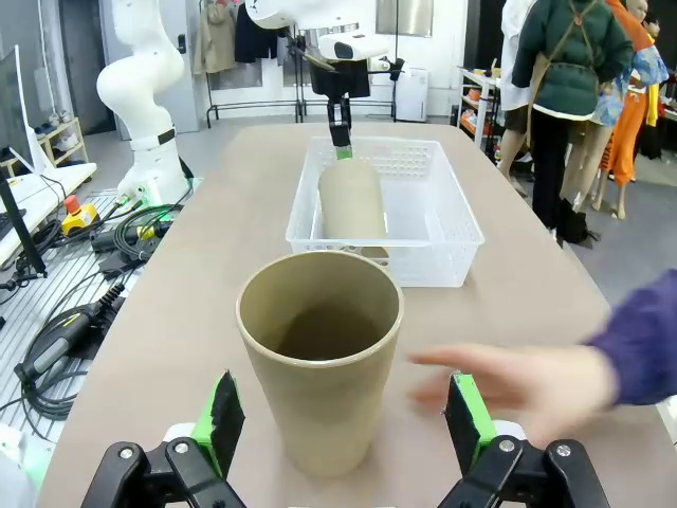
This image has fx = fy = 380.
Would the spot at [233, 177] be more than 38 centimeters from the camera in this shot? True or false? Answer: True.
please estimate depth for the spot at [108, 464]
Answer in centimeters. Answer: 8.1 centimeters, roughly.
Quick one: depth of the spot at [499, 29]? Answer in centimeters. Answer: 340.5 centimeters, roughly.
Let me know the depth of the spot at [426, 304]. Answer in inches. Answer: I'd estimate 16.5 inches.
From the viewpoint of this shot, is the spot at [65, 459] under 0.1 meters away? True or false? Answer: False.
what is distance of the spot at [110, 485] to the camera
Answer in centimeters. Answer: 7.4 centimeters from the camera.
